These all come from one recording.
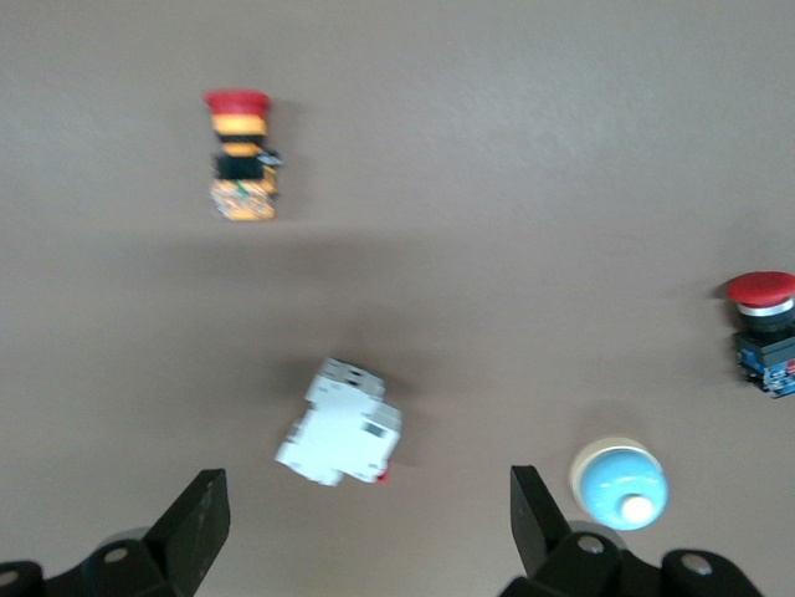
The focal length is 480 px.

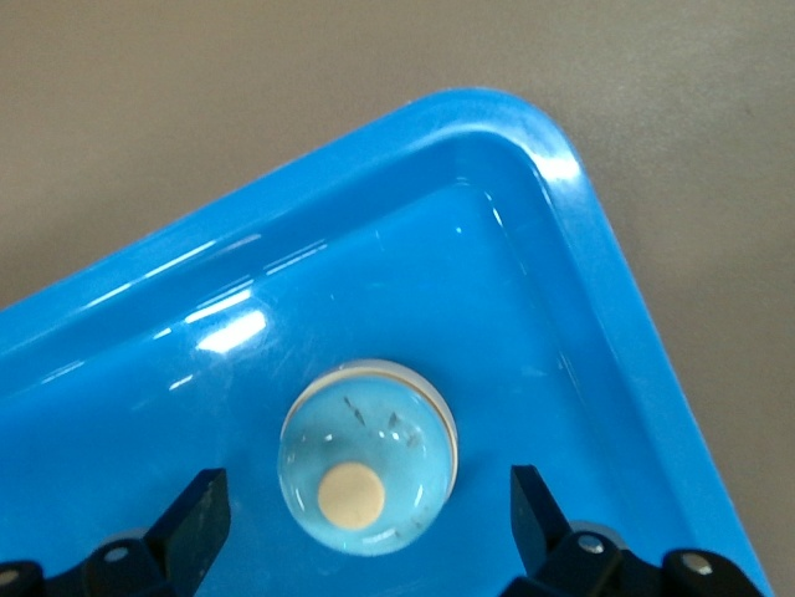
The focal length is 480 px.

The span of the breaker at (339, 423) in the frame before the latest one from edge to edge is 66 millimeters.
